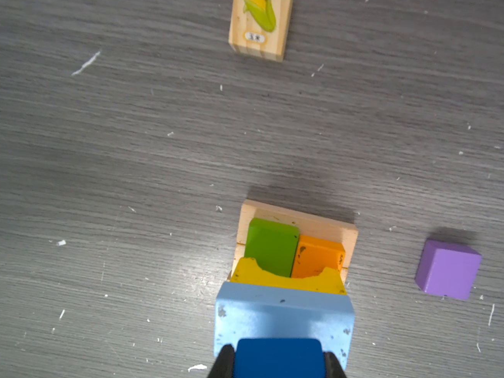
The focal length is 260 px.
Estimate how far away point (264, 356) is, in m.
0.082
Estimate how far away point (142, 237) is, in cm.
18.5
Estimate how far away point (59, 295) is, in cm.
20.0
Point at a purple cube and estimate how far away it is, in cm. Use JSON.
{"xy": [450, 263], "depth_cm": 16.3}
